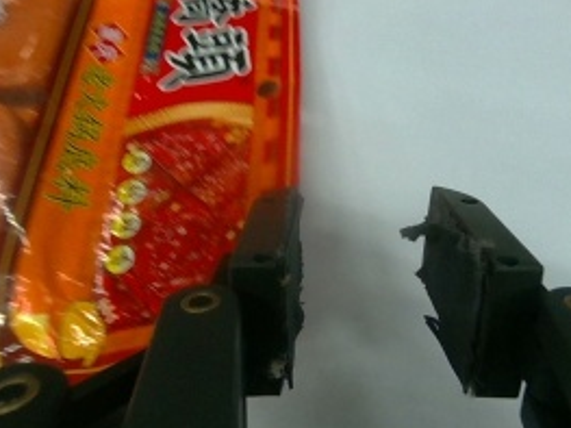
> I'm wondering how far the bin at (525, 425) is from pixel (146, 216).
not in view
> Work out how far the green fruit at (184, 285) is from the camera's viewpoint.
not in view
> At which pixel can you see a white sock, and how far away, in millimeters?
not in frame
> Estimate how far pixel (465, 270) lies from pixel (552, 70) in the physical scene.
166 mm
